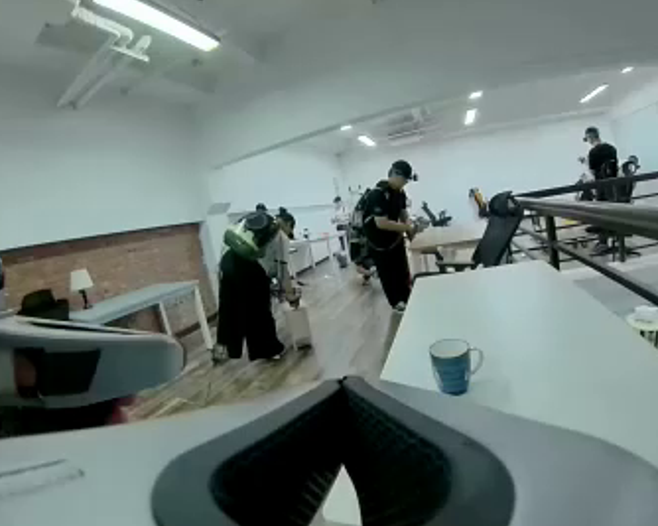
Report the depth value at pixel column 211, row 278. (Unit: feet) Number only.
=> 13.7
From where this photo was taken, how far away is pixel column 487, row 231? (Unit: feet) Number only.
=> 6.7
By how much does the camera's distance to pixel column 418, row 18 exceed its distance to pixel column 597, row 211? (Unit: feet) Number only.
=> 5.5
